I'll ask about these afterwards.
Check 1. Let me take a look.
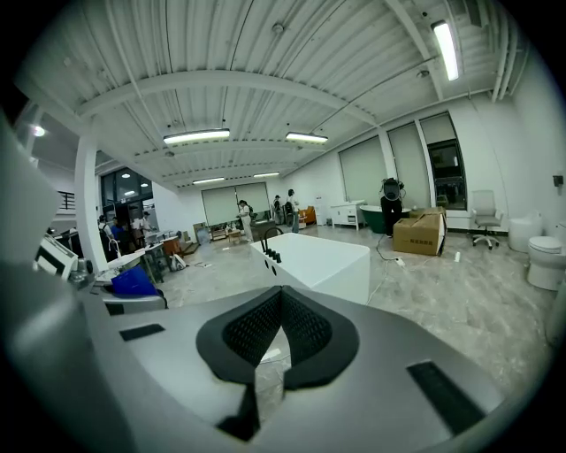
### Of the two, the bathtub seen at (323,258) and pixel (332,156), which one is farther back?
pixel (332,156)

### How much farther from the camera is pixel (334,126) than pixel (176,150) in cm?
60 cm

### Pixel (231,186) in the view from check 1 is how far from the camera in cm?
575 cm

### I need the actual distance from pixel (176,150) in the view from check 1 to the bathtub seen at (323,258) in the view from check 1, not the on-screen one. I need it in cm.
373 cm

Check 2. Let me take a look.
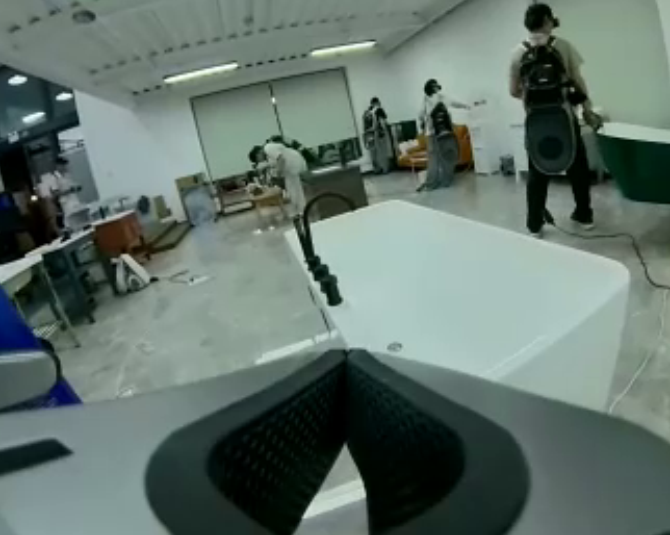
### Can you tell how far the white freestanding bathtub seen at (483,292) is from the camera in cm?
79 cm

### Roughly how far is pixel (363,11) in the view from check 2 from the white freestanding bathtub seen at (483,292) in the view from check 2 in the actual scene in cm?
514 cm

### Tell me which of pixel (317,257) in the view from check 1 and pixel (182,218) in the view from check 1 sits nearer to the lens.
pixel (317,257) in the view from check 1

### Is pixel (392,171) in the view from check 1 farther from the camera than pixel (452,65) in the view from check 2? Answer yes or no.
no

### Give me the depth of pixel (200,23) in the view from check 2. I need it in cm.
319 cm

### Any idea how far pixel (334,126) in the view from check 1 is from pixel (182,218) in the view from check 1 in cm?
667 cm

